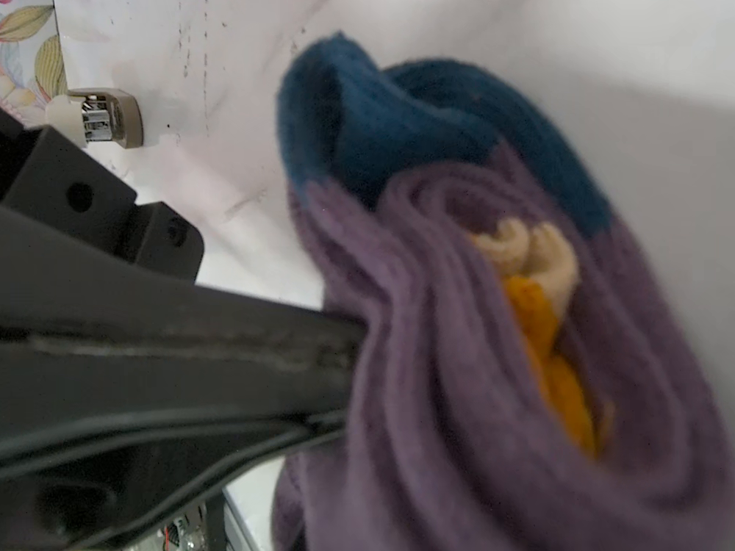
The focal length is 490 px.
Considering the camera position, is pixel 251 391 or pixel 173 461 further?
pixel 173 461

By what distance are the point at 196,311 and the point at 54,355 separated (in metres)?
0.02

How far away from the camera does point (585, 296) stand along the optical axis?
0.06 meters

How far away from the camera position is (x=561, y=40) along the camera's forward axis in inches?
2.51

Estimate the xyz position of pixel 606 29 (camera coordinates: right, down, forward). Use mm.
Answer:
(31, -30, 58)

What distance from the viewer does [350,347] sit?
0.07 m

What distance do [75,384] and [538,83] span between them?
0.07 meters

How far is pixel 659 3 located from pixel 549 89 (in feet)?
0.06

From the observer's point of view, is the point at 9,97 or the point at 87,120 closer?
the point at 87,120

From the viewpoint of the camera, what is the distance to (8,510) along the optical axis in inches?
3.67

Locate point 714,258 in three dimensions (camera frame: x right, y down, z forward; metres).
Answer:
(0.042, -0.002, 0.056)

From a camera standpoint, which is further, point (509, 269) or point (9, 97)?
point (9, 97)

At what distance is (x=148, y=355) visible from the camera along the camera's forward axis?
6.7 cm

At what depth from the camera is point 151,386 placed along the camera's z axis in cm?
6.6

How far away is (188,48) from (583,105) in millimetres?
172

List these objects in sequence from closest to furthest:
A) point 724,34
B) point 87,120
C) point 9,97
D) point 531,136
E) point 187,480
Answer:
point 724,34 < point 531,136 < point 187,480 < point 87,120 < point 9,97

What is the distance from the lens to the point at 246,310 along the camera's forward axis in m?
0.07

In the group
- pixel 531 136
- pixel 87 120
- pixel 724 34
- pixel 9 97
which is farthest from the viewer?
pixel 9 97

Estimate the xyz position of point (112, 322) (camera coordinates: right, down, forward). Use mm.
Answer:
(-33, 5, 69)

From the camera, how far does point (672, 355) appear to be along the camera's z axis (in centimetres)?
6.1

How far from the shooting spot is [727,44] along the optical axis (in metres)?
0.05

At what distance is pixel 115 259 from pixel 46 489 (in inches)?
1.90

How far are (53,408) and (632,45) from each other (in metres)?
0.08
